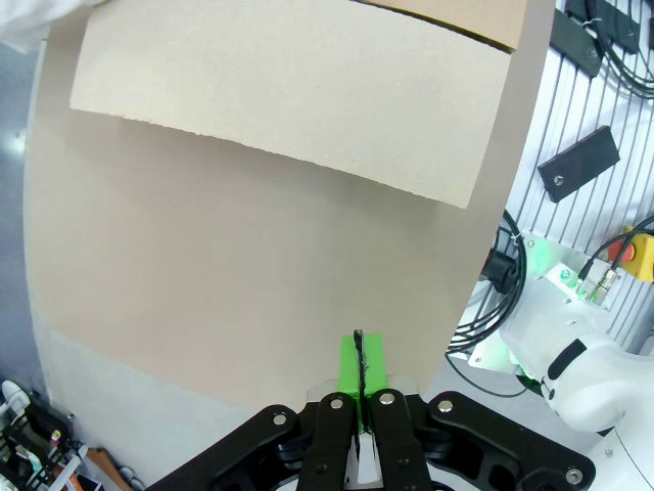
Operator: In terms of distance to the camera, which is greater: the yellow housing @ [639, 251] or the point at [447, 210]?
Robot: The yellow housing @ [639, 251].
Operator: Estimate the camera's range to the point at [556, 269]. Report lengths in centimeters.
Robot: 48.9 centimeters.
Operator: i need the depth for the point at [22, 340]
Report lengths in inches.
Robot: 65.8 inches.
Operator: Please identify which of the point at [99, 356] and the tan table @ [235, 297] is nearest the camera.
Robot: The tan table @ [235, 297].
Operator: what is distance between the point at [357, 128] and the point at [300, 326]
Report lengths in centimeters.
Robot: 26.1 centimeters.
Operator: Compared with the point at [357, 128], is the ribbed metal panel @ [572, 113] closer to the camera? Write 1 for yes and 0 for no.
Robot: 0
